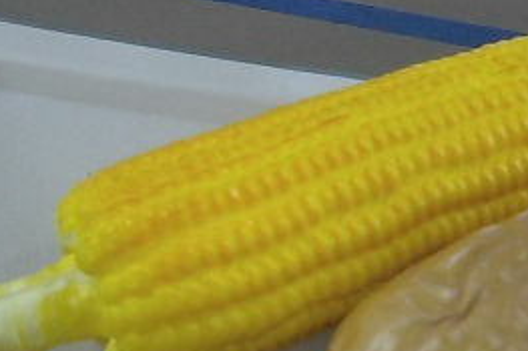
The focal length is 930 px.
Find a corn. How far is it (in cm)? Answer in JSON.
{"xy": [235, 237], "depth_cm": 18.4}
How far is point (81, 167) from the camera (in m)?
0.249
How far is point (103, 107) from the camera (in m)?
0.261
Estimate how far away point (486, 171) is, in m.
0.196
